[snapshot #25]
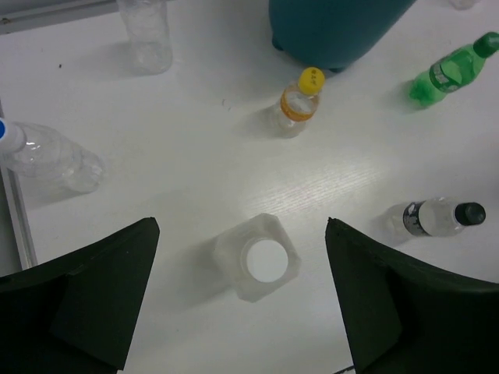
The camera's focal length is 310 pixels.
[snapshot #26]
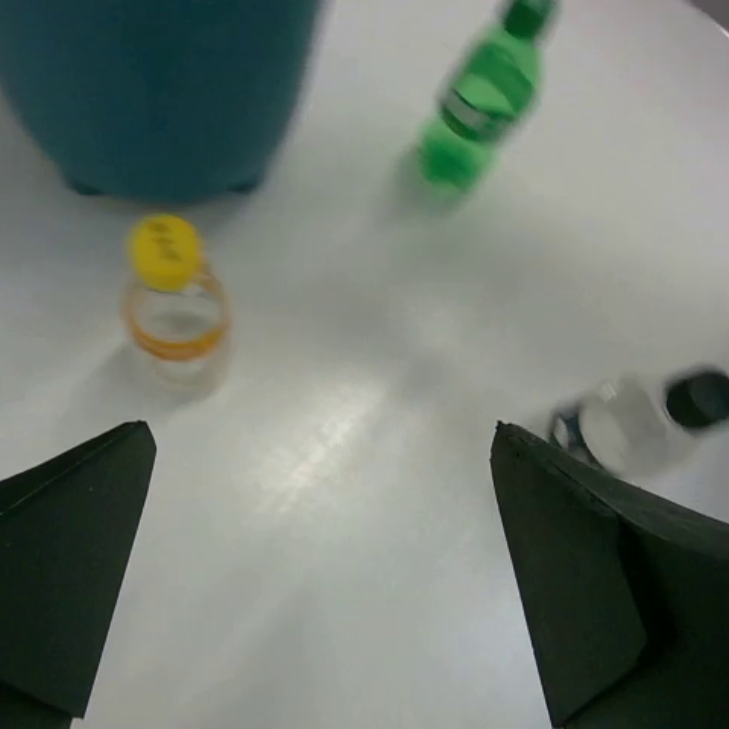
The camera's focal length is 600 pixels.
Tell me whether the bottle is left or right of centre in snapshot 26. Right.
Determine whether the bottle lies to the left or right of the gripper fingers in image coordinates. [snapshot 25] Left.
